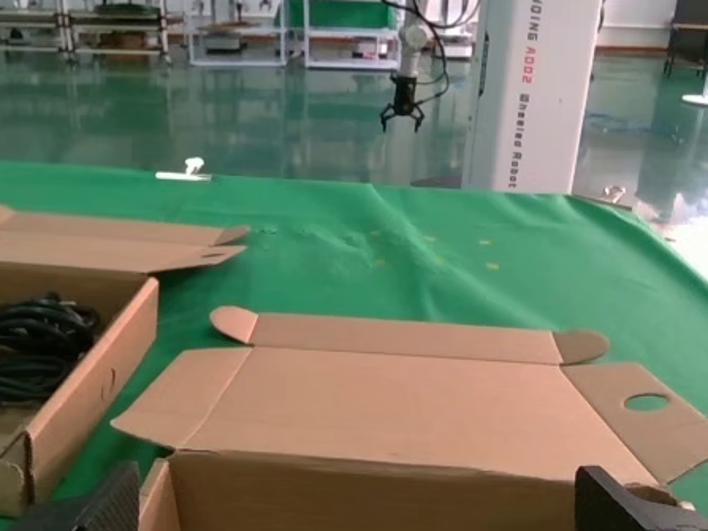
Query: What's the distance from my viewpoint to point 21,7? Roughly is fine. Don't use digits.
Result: four hundred eighty-three centimetres
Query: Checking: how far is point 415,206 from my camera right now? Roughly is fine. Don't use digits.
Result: seventy-three centimetres
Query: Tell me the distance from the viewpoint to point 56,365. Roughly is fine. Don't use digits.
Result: forty-one centimetres
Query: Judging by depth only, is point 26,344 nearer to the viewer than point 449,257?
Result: yes
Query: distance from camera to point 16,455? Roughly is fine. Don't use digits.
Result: thirty centimetres
